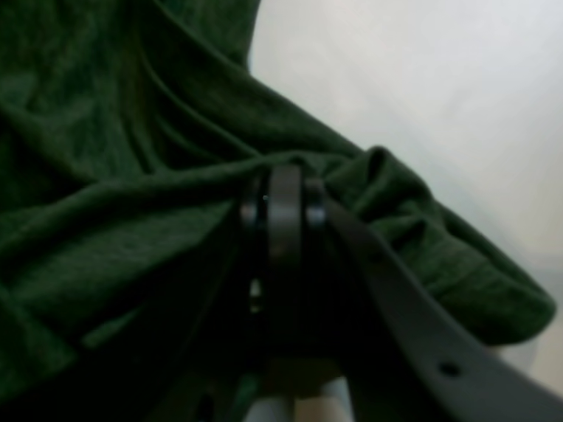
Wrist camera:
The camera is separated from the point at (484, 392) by 5.1 cm.
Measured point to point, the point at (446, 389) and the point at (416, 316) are 1.5 cm apart.
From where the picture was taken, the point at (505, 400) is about 4.9 cm away.
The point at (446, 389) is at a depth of 5.1 cm.
